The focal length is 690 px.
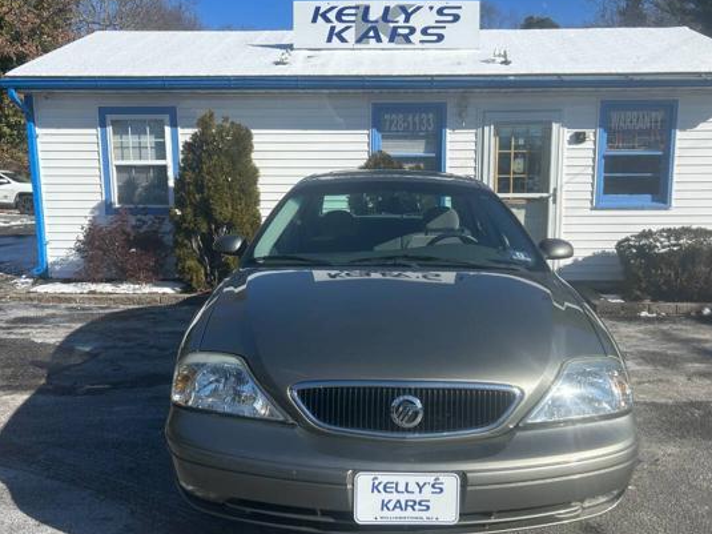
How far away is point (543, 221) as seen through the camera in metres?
9.73

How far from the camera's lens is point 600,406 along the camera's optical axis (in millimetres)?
2618

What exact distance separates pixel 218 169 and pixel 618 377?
715cm

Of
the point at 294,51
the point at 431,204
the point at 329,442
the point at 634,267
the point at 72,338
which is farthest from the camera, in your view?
the point at 294,51

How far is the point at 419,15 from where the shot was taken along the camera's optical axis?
10692 mm

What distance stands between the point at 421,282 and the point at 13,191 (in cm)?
2428

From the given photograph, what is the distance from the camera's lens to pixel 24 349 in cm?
653

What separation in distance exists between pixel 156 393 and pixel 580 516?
349cm

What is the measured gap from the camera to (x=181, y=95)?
32.2 feet

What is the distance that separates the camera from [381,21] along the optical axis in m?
10.8

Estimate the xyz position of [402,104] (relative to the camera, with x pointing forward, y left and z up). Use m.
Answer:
(9.65, -0.65, 2.26)

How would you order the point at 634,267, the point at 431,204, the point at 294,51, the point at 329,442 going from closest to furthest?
1. the point at 329,442
2. the point at 431,204
3. the point at 634,267
4. the point at 294,51

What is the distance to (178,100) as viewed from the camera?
32.4 feet

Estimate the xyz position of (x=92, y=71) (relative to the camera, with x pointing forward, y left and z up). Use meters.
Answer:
(9.78, 3.65, 2.71)

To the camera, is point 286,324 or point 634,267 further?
point 634,267

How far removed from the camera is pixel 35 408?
4.87m

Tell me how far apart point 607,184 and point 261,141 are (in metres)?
4.93

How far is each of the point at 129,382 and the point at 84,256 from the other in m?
4.77

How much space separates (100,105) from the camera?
32.6 ft

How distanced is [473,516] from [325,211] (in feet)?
7.39

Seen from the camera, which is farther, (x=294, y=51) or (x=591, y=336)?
(x=294, y=51)

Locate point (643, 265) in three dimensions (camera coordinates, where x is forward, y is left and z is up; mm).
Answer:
(8335, -3518, 17)

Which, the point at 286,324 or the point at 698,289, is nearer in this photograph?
the point at 286,324
